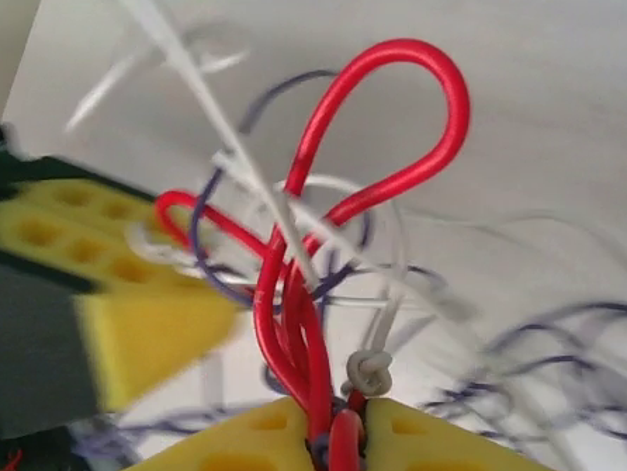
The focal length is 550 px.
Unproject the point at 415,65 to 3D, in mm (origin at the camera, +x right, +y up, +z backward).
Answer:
(47, 78, -248)

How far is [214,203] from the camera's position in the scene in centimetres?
32.7

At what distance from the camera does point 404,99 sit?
0.817ft

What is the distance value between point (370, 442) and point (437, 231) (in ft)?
0.528

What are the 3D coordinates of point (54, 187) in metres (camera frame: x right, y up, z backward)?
(-0.070, 0.013, -0.151)

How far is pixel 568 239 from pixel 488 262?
31 mm

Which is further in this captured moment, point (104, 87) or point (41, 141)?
point (41, 141)

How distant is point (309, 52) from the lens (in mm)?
294

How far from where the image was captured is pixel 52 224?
138mm

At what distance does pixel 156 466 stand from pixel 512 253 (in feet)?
0.546

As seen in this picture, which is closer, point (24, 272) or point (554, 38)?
point (24, 272)

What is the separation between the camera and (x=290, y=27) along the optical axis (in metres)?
0.309

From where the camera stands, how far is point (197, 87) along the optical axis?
347 millimetres

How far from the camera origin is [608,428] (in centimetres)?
17.4

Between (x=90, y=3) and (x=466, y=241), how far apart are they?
0.422 m

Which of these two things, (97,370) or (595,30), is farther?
(595,30)

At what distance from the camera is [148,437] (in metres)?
0.328

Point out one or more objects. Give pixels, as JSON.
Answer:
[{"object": "red cable", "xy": [397, 183]}]
